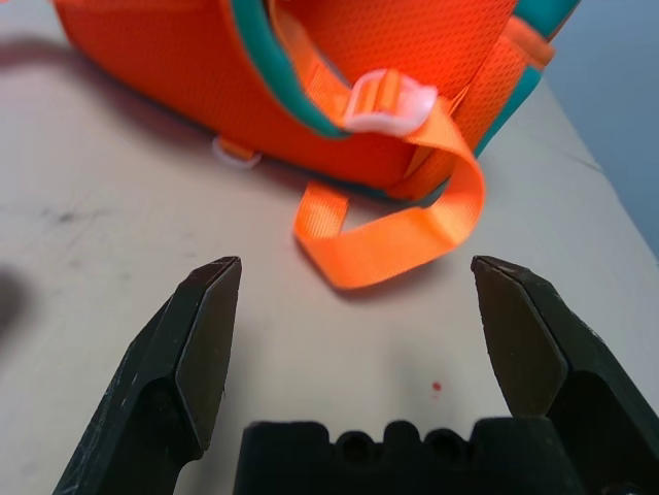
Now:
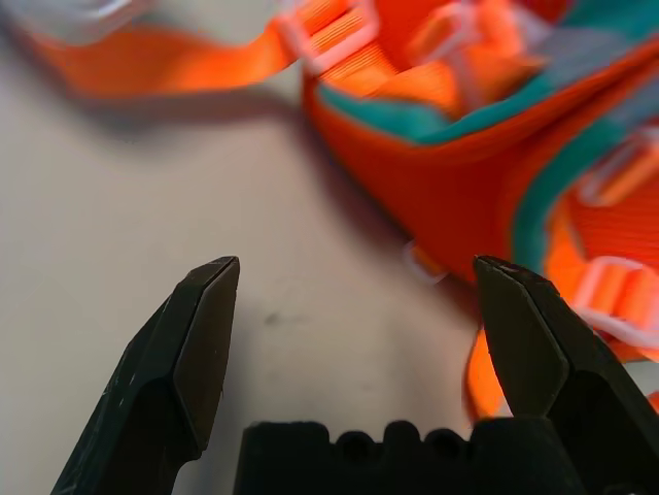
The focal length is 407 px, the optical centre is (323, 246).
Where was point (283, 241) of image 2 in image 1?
[68, 154]
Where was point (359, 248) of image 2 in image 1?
[161, 150]
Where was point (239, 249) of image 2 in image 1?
[13, 165]
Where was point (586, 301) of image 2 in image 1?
[362, 121]
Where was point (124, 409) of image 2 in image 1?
on the gripper
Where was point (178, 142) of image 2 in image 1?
out of view
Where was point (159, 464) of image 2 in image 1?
on the gripper
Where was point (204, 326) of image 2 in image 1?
on the gripper
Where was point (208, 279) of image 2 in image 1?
on the gripper
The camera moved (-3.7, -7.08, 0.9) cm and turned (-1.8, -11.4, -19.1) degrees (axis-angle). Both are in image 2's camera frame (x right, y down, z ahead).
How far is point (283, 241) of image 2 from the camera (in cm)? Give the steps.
In image 1: (68, 154)
Lens distortion: small
Corrected for the turn = (68, 154) rotated by (1.8, 11.4, 19.1) degrees = (207, 89)
Parallax in y = 89 - 241 = -152 px
Pixels from centre = 89 - 246 = -157 px
Depth = (focal length × move down - pixels from centre × move ahead) / parallax = (407 × (-7.08) - (-157) × 0.9) / (-152) = (-2881.56 - (-141.3)) / (-152) = -2740.26 / (-152) = 18.0 cm
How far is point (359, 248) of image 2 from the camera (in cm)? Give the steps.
In image 1: (161, 150)
Lens distortion: small
Corrected for the turn = (161, 150) rotated by (1.8, 11.4, 19.1) degrees = (286, 109)
Parallax in y = 109 - 248 = -139 px
Pixels from centre = 109 - 246 = -137 px
Depth = (focal length × move down - pixels from centre × move ahead) / parallax = (407 × (-7.08) - (-137) × 0.9) / (-139) = (-2881.56 - (-123.3)) / (-139) = -2758.26 / (-139) = 19.8 cm
